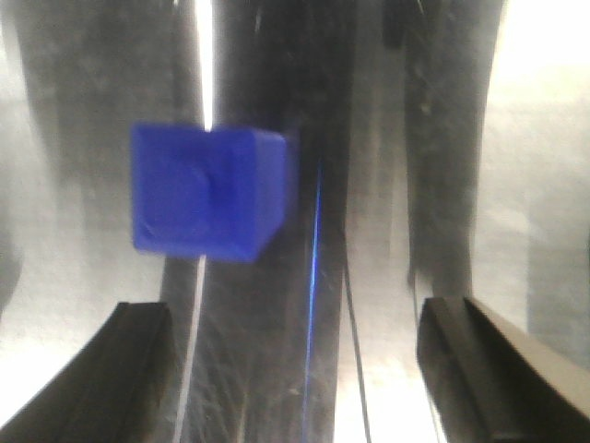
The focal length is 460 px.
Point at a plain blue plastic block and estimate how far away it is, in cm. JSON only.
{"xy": [212, 189], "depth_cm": 15.5}
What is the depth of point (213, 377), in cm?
24.6
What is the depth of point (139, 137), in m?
0.158
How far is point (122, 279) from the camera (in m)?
0.245
